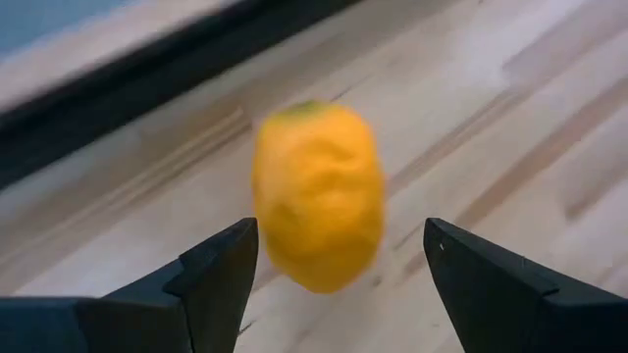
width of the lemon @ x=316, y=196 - 4.9 cm
